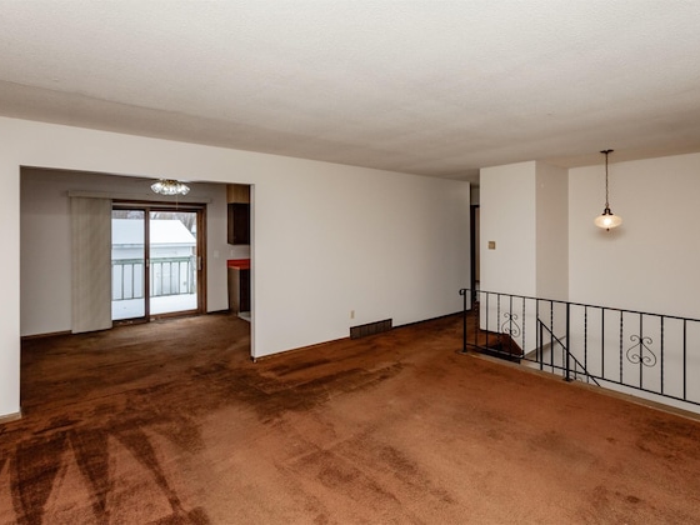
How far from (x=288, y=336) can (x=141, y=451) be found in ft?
8.46

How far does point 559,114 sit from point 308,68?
2186mm

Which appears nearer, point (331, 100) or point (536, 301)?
point (331, 100)

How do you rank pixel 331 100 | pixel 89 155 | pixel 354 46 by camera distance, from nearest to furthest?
pixel 354 46, pixel 331 100, pixel 89 155

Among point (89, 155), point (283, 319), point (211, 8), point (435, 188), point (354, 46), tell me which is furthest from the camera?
point (435, 188)

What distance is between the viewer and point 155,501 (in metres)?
2.48

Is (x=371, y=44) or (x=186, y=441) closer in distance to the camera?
(x=371, y=44)

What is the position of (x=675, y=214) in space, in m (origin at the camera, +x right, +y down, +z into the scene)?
(4.25, -0.63, 5.21)

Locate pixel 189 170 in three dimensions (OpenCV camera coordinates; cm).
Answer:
(-176, -101, 461)

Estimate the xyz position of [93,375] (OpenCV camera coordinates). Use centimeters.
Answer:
(-289, 128, 477)

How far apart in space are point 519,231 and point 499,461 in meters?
3.65

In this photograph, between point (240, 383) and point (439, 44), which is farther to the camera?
point (240, 383)

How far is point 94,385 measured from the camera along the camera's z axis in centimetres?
446

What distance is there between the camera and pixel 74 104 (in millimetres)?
3274

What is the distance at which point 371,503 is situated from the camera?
2419 mm

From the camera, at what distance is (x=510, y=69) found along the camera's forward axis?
2.48 metres

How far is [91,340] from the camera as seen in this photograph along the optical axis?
632 cm

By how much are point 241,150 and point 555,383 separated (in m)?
4.38

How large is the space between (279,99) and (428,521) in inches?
115

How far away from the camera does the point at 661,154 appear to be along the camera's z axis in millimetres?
5067

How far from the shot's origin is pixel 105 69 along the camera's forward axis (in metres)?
2.58

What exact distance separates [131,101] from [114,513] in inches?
109

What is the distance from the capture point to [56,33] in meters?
2.14
